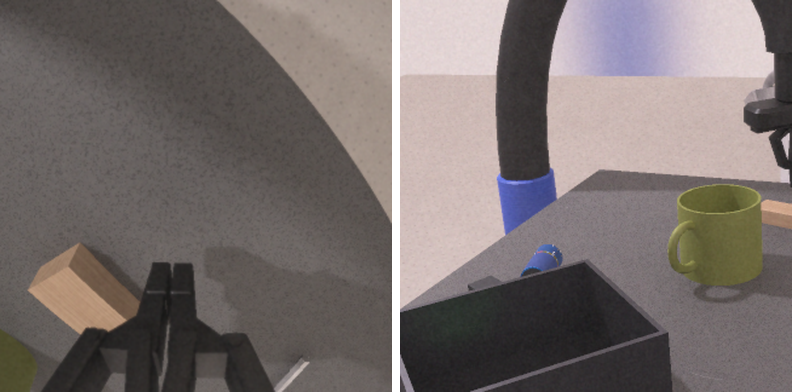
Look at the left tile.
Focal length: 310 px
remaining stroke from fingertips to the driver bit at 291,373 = 0.02 m
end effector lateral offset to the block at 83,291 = 0.05 m left
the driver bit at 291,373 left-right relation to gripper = right
